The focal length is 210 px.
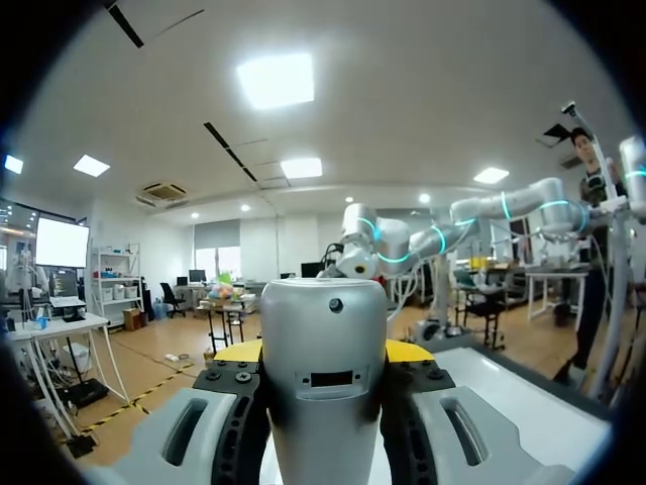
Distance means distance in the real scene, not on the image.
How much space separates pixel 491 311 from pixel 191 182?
4.722 meters

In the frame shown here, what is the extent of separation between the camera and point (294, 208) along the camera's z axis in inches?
189.17

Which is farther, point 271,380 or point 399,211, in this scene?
point 399,211

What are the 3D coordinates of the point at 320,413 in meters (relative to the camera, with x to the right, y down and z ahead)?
(-0.003, 0.064, 0.065)

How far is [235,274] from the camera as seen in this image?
181.57 inches

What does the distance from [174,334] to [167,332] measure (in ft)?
0.776

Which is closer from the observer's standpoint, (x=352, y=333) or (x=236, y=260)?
(x=352, y=333)

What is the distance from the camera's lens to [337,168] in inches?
130.64

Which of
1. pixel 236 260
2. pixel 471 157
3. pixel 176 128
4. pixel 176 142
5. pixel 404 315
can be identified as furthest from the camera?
pixel 236 260

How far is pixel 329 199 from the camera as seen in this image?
449.1 cm

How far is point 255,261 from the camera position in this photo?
4679mm

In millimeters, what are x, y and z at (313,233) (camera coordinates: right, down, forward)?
(-329, -366, 4818)

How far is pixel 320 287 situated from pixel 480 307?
108.57 inches

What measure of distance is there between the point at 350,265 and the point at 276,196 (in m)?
3.913

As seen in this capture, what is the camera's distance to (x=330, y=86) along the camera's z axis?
4.963 ft

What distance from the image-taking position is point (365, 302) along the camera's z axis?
0.244 ft

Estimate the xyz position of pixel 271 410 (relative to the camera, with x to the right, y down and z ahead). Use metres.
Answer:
(-0.025, 0.071, 0.073)

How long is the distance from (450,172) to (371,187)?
1604 mm

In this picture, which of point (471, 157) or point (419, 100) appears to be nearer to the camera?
point (419, 100)

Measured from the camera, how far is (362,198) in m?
4.524

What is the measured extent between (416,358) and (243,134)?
2.652 metres

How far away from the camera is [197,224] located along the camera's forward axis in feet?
15.532

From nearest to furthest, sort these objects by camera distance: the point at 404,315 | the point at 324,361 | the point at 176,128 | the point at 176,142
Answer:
the point at 324,361
the point at 176,128
the point at 176,142
the point at 404,315
